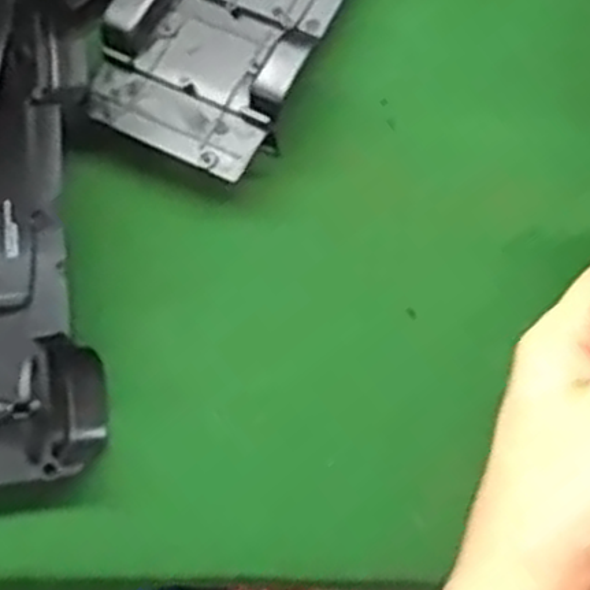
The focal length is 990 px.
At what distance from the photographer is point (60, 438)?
14.13 inches

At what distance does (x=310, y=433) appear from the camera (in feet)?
1.19

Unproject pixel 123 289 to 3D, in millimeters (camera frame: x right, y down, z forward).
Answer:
(-63, -3, 374)

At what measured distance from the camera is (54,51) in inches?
14.65

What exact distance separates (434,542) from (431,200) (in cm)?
12.3

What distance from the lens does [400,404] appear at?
1.184ft

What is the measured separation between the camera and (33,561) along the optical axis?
36.3 centimetres

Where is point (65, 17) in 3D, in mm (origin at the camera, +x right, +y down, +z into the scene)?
(-87, -105, 371)

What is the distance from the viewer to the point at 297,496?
35.8 cm

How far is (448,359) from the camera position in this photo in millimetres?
362

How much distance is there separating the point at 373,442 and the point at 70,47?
0.19 metres

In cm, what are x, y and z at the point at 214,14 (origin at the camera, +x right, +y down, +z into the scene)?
(-3.1, -11.0, 37.9)

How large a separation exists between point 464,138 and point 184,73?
11.1cm

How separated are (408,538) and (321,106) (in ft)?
0.53

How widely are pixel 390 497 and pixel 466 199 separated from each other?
0.368 ft

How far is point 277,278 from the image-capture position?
0.37 m

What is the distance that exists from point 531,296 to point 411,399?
2.28 inches

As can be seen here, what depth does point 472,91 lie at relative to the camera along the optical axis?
1.244 ft
